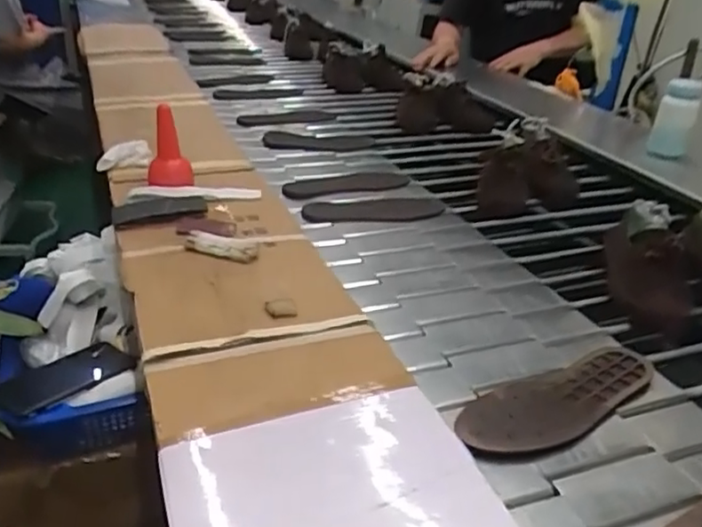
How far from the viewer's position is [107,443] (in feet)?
2.68

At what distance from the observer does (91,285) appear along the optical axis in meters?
0.90

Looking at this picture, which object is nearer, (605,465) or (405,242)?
(605,465)

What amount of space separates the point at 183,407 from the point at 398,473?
20.2 centimetres

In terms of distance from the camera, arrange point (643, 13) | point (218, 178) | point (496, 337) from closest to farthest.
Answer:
point (496, 337) < point (218, 178) < point (643, 13)

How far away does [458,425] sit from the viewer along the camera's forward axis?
2.035 feet

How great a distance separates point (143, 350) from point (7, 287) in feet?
1.26

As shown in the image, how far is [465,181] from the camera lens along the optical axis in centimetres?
120.9

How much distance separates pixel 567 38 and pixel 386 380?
1.66 meters

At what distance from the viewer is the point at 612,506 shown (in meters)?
0.55

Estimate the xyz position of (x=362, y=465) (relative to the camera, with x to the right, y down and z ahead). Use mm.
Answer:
(10, 165, 511)

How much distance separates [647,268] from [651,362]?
14.7cm

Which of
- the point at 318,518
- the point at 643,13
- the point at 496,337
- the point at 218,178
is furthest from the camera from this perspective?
the point at 643,13

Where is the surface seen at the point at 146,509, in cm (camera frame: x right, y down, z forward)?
(-28.7, 34.5, 87.1)

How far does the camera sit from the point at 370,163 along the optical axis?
129.6cm

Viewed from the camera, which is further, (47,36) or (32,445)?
(47,36)

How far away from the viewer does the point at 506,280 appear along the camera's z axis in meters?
0.90

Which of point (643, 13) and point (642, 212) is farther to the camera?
point (643, 13)

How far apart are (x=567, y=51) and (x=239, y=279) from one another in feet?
5.28

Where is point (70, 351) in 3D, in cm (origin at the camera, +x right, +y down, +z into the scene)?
(-39.4, 12.4, 87.5)

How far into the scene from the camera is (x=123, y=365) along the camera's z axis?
85.0 centimetres

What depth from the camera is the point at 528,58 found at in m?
2.06

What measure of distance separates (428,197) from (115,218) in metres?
0.54
